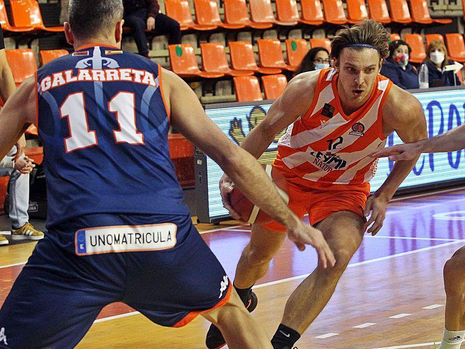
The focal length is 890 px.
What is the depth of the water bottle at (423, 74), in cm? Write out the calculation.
Edge pixels: (423, 63), (423, 88)
True span ≈ 33.2 cm
Span in the image = 88 − 63 = 25 px
Depth = focal length × true span ÷ span in the image = 890 × 33.2 ÷ 25 = 1181.9 cm
